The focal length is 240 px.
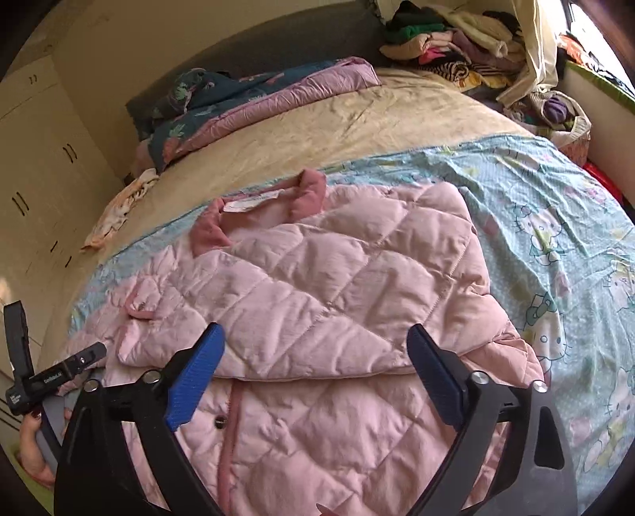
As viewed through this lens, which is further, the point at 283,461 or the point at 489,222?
the point at 489,222

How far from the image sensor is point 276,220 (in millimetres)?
355

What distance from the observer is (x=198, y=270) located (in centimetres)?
28.1

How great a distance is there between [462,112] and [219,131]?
0.981 m

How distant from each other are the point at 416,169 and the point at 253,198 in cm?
27.9

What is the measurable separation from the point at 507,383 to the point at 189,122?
1373mm

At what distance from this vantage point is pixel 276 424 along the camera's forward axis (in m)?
0.163

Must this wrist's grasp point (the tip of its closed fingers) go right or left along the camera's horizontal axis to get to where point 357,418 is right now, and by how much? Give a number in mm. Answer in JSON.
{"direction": "right", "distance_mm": 29}

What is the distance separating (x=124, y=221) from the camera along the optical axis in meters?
0.784

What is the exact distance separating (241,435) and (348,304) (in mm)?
147

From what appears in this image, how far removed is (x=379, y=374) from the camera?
16.7 centimetres

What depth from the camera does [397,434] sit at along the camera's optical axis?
0.134 m

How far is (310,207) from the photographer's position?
0.311 meters

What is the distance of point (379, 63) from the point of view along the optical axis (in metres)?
1.266

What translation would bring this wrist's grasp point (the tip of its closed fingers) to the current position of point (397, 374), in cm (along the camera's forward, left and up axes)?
(3.4, -6.1, -5.0)

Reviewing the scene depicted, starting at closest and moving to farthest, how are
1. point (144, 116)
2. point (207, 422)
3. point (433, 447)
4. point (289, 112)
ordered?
point (433, 447) < point (207, 422) < point (289, 112) < point (144, 116)

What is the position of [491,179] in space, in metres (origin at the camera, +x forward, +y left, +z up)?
(0.298, -0.281, 0.129)

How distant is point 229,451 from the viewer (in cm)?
15.0

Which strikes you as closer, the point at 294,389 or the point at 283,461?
the point at 283,461

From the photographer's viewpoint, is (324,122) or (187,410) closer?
(187,410)

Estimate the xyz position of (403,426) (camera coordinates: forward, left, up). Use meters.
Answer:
(0.136, -0.063, -0.119)

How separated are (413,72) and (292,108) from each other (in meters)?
0.794

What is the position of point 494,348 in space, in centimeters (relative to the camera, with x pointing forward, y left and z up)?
(13.9, -13.5, -6.6)

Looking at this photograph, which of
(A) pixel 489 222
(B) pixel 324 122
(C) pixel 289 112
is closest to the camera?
(A) pixel 489 222

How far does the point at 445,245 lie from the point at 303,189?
0.709 feet

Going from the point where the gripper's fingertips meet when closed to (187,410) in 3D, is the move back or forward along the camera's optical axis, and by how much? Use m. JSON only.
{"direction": "back", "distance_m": 0.060}

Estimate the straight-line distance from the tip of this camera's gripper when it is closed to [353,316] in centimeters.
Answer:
6.6
